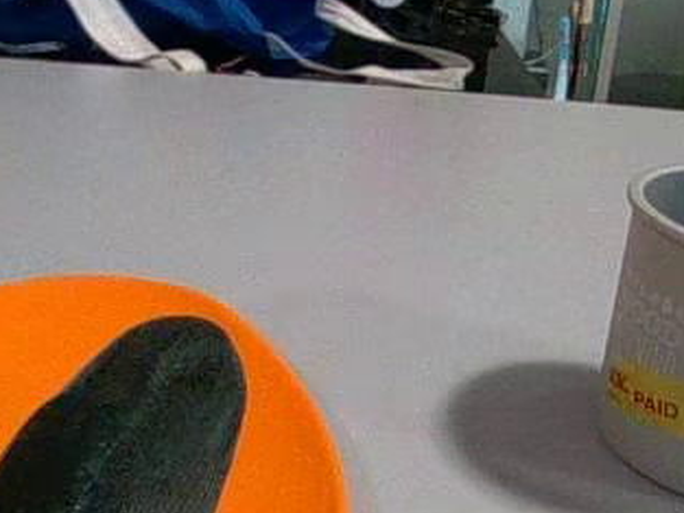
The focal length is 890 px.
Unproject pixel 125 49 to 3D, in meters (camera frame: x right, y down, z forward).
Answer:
(-0.177, -0.171, 0.775)

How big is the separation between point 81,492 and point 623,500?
20.6cm

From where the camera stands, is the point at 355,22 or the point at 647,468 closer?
the point at 647,468

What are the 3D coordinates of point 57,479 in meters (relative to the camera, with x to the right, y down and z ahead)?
(-0.021, 0.016, 0.067)

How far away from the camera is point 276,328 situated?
12.97 inches

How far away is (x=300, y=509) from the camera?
220 millimetres

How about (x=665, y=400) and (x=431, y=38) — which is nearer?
(x=665, y=400)

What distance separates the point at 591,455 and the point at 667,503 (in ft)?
0.094

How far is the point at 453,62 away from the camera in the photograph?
81.5cm

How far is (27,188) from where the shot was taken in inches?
17.79

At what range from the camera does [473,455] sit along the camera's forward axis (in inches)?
10.21

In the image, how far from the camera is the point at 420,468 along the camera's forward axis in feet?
0.832

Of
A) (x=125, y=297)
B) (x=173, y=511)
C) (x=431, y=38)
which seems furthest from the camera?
(x=431, y=38)

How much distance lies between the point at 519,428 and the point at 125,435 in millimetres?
217

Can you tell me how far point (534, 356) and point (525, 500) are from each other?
0.083 meters

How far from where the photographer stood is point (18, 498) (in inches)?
2.60

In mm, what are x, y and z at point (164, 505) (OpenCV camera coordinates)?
(-15, 22, 79)

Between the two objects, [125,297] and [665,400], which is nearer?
[665,400]

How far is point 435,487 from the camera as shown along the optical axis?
0.245 metres

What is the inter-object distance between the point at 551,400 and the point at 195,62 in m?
0.515

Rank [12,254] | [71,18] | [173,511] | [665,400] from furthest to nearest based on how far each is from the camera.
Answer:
1. [71,18]
2. [12,254]
3. [665,400]
4. [173,511]

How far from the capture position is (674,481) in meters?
0.240
